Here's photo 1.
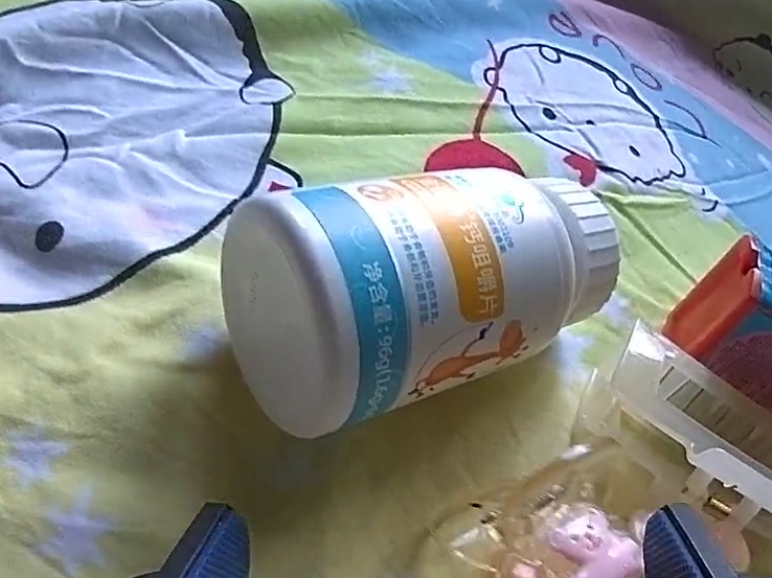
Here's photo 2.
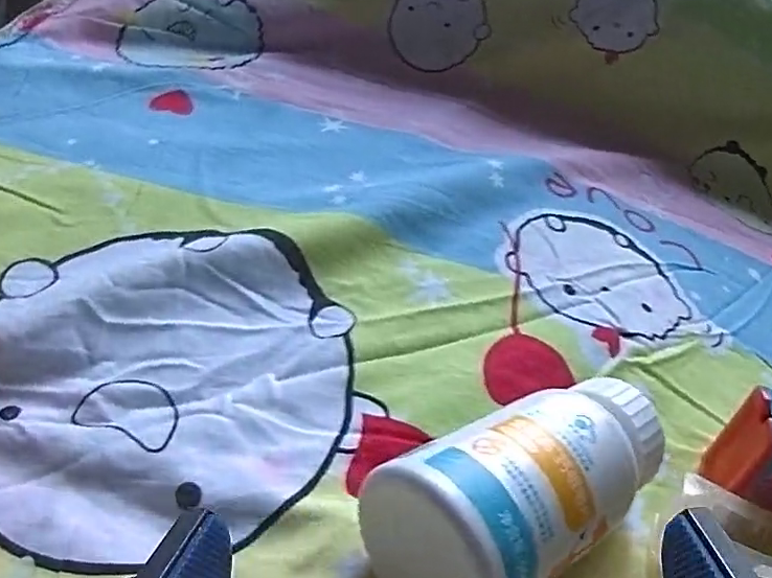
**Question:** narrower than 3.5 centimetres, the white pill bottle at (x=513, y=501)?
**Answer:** no

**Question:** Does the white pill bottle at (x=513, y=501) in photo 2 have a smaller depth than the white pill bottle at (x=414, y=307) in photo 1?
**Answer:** no

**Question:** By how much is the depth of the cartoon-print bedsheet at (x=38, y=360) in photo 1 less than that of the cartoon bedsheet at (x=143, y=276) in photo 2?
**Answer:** 9.1 centimetres

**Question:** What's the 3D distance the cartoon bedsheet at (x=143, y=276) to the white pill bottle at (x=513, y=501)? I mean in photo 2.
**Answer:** 15.7 centimetres

